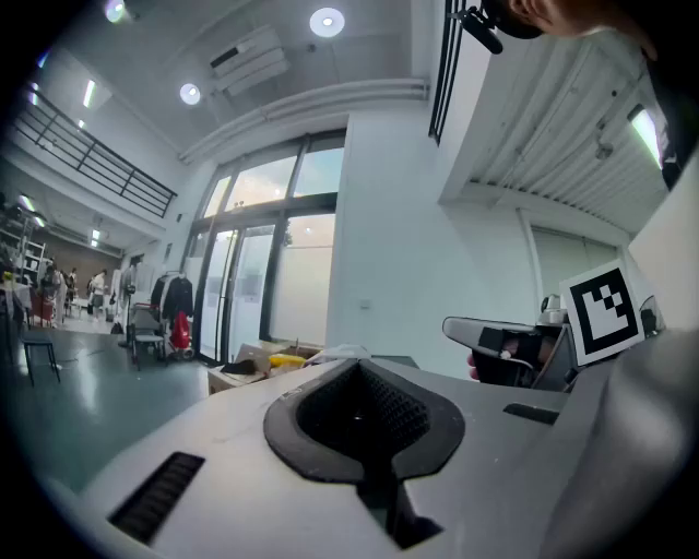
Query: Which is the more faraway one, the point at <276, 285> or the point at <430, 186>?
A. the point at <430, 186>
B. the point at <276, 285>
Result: B
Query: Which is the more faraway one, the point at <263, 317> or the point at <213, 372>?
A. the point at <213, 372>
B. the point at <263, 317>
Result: B
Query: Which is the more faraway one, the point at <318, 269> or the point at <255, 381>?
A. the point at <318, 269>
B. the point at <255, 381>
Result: A
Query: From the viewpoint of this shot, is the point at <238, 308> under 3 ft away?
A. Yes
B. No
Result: B
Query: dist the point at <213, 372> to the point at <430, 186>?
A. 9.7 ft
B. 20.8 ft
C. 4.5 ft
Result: A
